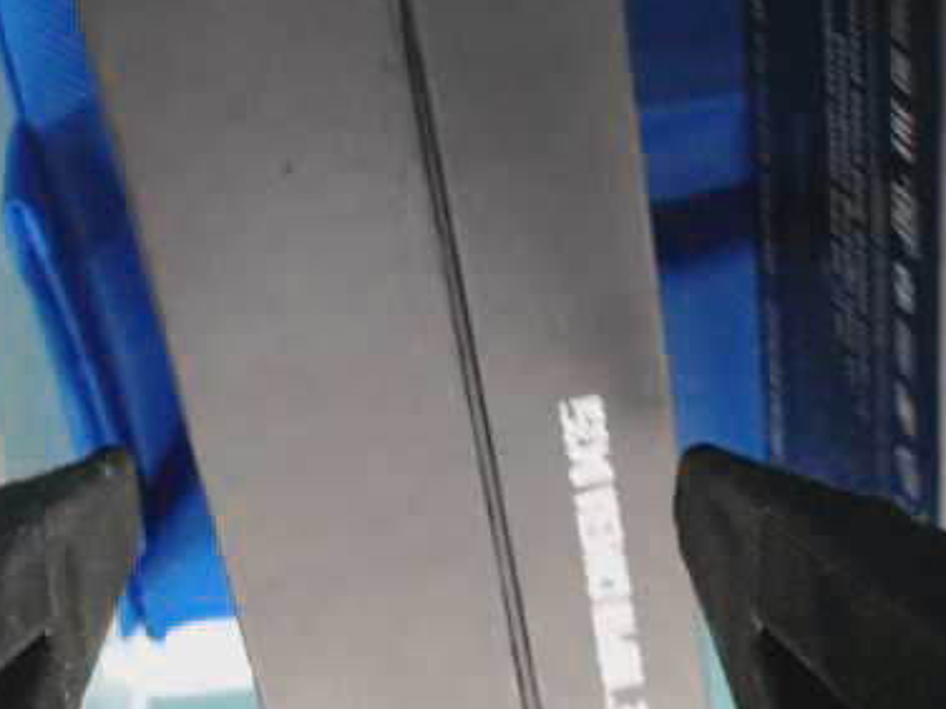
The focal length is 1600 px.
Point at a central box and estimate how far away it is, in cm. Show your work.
Position in the image: (434, 463)
Edges: (204, 474), (664, 390)
Apparent size = √((664 - 204)² + (474 - 390)²) = 468 px
Actual size ≈ 5.0 cm
Distance = focal length · actual size / apparent size = 1600 · 5.0 / 468 = 17.1 cm
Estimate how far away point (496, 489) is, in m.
0.174
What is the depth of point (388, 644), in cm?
18.2
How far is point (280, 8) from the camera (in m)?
0.148
